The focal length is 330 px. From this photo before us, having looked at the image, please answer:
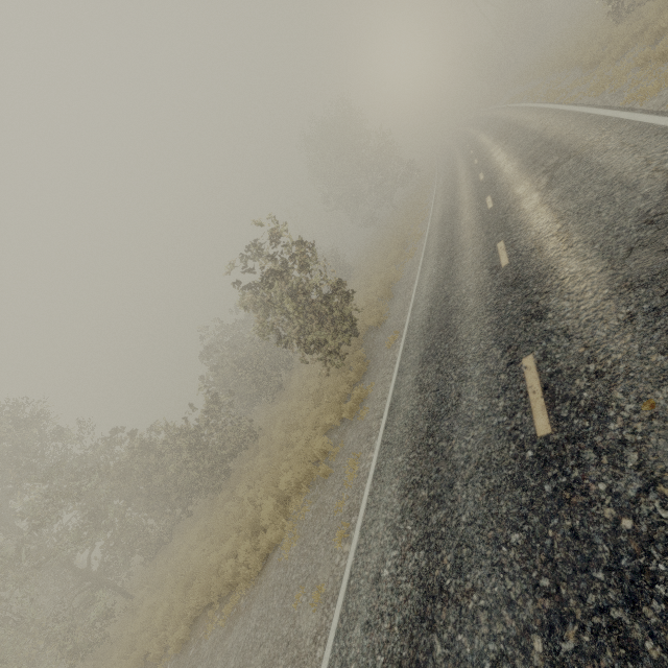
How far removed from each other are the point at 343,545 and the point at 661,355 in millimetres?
5618

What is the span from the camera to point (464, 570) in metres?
3.72

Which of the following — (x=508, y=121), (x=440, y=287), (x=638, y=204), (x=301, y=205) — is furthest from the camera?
(x=301, y=205)

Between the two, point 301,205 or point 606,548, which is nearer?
point 606,548

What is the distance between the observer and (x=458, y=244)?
1188 centimetres

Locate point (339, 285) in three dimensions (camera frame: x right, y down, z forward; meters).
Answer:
(0.19, -1.57, 10.81)

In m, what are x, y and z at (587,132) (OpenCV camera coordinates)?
(7.17, -5.72, 9.46)

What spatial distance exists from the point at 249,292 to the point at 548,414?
1047cm

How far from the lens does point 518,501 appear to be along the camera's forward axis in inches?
147

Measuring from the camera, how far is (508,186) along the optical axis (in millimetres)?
11664

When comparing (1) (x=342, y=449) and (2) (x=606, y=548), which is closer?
(2) (x=606, y=548)

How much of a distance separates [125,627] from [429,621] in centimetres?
1571

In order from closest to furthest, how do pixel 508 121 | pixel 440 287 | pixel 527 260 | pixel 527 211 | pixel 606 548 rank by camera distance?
pixel 606 548
pixel 527 260
pixel 527 211
pixel 440 287
pixel 508 121

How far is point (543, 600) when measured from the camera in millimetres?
2949

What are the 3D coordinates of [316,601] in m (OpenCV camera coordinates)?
(-0.30, 4.59, 5.73)

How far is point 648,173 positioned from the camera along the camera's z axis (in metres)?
5.90

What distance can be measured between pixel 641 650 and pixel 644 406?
2034mm

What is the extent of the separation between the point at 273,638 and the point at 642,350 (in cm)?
743

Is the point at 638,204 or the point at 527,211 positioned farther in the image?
the point at 527,211

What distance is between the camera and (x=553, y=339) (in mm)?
4969

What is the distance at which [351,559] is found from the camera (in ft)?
18.2
